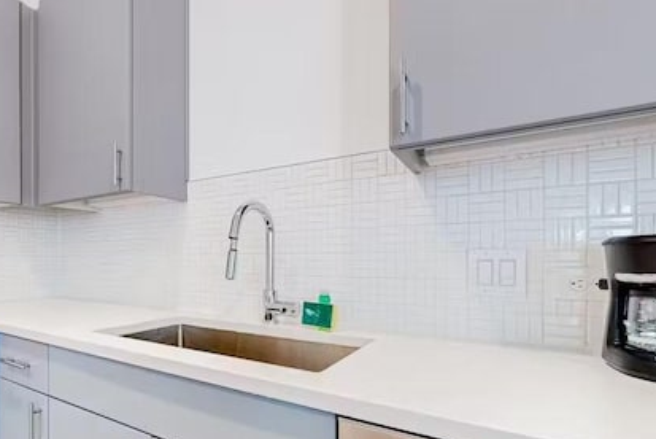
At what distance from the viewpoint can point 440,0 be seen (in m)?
0.95

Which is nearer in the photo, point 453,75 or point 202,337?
point 453,75

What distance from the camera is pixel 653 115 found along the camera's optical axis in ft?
2.99

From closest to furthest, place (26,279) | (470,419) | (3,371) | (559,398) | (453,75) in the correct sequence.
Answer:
(470,419), (559,398), (453,75), (3,371), (26,279)

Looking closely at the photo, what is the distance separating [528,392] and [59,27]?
6.56 feet

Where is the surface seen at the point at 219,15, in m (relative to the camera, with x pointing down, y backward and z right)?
(-0.78, -1.63, -0.43)

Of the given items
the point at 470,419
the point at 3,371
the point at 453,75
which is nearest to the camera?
the point at 470,419

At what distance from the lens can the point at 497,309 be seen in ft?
3.77

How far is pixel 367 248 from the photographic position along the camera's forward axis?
1310 millimetres

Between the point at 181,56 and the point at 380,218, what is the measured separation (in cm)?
107

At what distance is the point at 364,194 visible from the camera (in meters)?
1.33

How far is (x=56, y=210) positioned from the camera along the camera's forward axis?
2034 mm

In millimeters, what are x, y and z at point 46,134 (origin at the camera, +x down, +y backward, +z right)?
(-361, -1612, -1195)

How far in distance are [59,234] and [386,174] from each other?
1.81 metres

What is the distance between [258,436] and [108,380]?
0.48 m

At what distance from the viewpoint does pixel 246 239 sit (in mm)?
1507

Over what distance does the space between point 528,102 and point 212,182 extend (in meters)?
1.10

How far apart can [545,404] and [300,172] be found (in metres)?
0.98

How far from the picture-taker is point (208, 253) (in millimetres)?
1574

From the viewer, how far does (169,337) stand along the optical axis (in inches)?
55.7

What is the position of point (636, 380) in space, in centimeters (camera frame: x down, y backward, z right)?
(30, -82, 54)

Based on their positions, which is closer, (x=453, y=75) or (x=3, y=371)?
(x=453, y=75)

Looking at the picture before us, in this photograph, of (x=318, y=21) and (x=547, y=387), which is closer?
(x=547, y=387)
